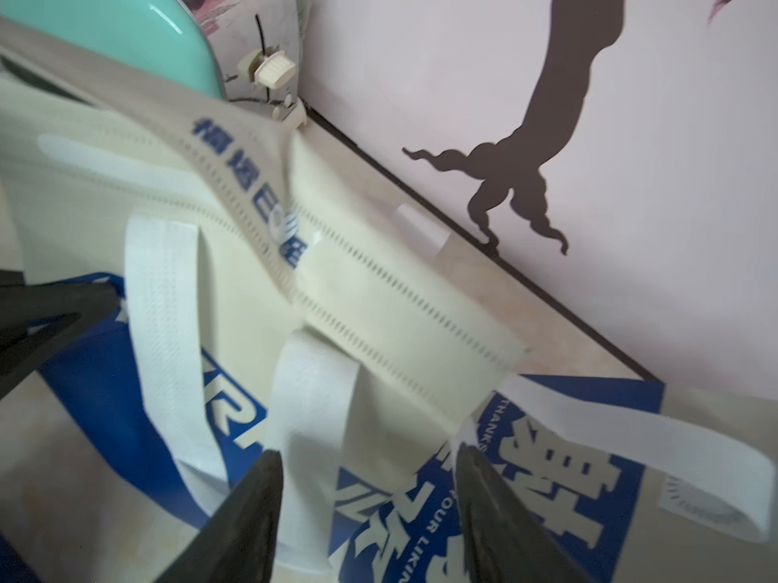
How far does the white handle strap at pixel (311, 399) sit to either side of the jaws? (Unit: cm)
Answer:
Lining my fingers up with the white handle strap at pixel (311, 399) takes a sideways move of 1.8cm left.
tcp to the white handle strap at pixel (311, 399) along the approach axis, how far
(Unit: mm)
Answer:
For the fingertips to be even with the white handle strap at pixel (311, 399), the arm must advance 14mm.
